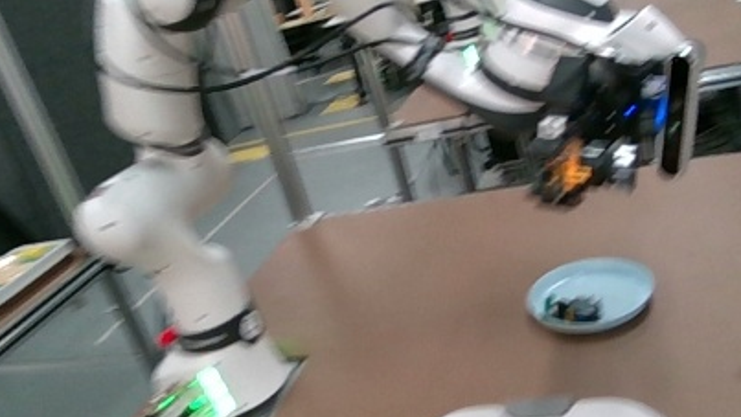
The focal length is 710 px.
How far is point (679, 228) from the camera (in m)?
1.201
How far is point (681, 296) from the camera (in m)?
1.025
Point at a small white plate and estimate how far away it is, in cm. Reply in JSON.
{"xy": [618, 281], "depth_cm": 109.7}
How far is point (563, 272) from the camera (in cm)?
116.0
